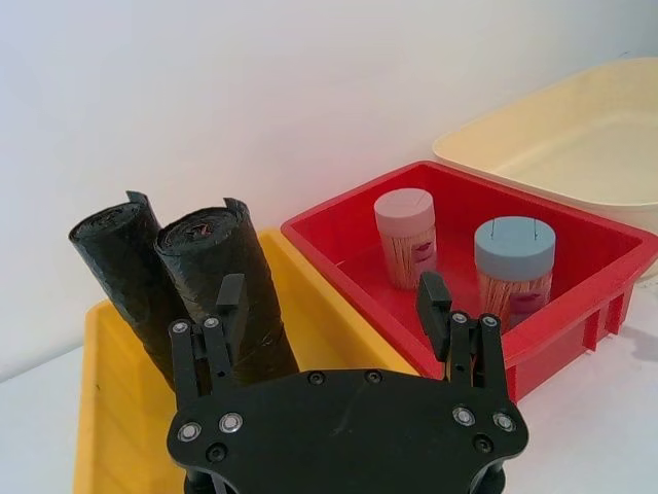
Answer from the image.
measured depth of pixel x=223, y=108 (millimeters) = 395
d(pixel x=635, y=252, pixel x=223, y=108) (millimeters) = 364
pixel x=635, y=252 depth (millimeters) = 276
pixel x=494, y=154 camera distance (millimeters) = 548
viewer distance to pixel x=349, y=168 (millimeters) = 491
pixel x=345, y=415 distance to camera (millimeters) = 108
